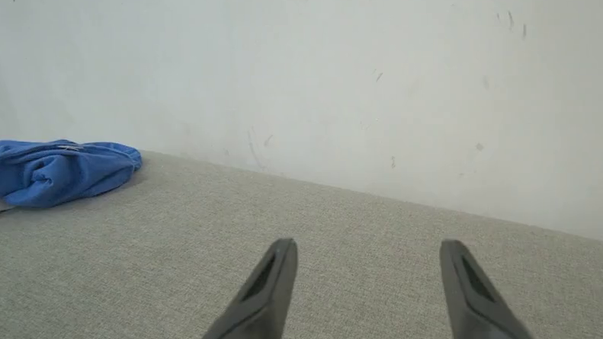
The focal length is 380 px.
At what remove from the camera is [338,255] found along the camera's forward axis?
34.0 cm

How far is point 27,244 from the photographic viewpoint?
398 millimetres

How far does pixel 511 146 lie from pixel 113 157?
1.659ft

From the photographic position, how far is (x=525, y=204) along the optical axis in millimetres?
497

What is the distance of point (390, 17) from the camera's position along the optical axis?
1.672 feet

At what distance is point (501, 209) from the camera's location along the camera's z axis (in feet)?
1.697

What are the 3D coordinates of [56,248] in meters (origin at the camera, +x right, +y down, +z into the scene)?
(-0.226, 0.076, 0.387)

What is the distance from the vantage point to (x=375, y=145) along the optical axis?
1.940 feet

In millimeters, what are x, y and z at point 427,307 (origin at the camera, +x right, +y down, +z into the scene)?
(95, 104, 267)

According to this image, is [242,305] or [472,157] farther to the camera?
[472,157]

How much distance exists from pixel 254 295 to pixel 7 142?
56.2 cm

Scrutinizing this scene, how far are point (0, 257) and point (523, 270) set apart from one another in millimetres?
480

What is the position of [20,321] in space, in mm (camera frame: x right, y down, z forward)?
(-207, 114, 301)

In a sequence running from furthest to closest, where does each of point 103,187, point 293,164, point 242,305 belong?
point 293,164, point 103,187, point 242,305

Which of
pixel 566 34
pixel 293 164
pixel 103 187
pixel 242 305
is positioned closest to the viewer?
pixel 242 305

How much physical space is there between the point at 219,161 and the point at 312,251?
18.48 inches

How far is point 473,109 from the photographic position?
493mm

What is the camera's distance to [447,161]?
1.765 ft

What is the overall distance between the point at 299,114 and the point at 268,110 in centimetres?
5.9

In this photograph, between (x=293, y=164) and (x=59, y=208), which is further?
(x=293, y=164)

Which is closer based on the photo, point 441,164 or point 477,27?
point 477,27

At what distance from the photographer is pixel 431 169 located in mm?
555

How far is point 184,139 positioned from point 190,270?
0.505 metres
